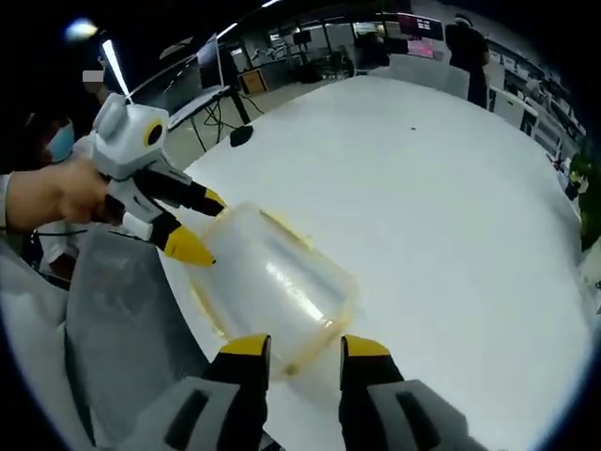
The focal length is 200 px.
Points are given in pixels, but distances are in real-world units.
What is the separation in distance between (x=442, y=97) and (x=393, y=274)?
0.815m

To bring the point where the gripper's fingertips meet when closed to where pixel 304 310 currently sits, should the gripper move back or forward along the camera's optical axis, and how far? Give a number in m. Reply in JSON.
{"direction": "forward", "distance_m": 0.080}

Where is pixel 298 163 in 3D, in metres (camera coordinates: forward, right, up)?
(0.365, -0.007, 0.146)

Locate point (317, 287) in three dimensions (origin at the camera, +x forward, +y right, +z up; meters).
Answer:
(0.219, 0.018, -0.055)

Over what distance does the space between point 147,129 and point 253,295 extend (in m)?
0.220

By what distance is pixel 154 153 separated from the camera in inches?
6.10

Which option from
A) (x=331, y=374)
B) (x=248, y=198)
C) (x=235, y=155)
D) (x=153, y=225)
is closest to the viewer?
(x=153, y=225)

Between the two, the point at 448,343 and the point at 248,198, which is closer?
the point at 448,343

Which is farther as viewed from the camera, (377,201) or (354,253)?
(377,201)

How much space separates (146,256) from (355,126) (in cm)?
55.6

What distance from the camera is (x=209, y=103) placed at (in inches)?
20.85

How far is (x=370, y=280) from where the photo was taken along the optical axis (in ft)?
0.698

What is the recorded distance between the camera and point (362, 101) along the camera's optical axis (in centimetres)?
50.6

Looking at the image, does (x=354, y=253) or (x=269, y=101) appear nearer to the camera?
(x=354, y=253)

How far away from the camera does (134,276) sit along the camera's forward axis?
0.258 metres

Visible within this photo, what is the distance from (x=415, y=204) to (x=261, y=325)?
0.864 feet

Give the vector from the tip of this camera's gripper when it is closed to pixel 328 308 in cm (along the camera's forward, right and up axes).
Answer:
(7.5, 1.7, -1.9)

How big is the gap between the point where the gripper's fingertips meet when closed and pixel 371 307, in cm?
9.5

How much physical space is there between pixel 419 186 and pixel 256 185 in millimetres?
286

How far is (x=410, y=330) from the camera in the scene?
0.558 feet

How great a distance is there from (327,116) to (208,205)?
43.1 centimetres

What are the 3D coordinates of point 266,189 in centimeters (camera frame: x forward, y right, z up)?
(34.3, -6.3, 9.0)

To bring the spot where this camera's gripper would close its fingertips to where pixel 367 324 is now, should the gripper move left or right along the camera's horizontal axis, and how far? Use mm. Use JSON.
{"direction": "right", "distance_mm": 58}

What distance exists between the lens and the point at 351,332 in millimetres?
187

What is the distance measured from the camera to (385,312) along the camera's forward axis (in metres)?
0.189

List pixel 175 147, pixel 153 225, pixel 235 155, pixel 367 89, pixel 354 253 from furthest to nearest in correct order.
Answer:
pixel 175 147 > pixel 367 89 > pixel 235 155 > pixel 354 253 > pixel 153 225

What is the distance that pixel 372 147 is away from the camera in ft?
1.134
